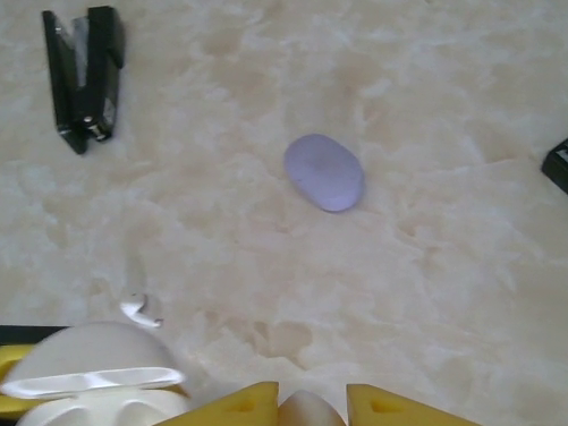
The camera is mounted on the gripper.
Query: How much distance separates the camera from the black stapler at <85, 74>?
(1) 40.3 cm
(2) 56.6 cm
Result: (1)
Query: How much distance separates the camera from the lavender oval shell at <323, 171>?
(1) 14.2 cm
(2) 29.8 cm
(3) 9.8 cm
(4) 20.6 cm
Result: (2)
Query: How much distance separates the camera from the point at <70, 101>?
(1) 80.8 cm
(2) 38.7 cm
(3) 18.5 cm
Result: (2)
